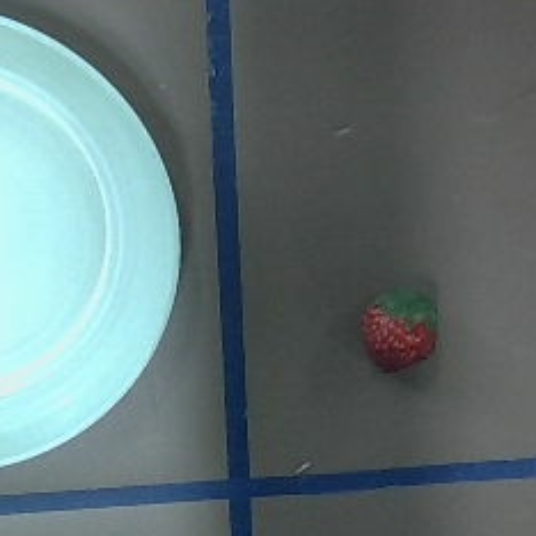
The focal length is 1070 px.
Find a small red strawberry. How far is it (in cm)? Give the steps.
Location: (399, 321)
Edge pixels: (399, 292), (399, 369)
Span in pixels = 369 - 292 = 77 px
Actual span ≈ 3.3 cm
Depth = focal length · actual span / span in pixels = 1070 · 3.3 / 77 = 45.9 cm
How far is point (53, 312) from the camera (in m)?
0.46
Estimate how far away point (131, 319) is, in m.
0.45
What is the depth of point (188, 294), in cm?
46.9
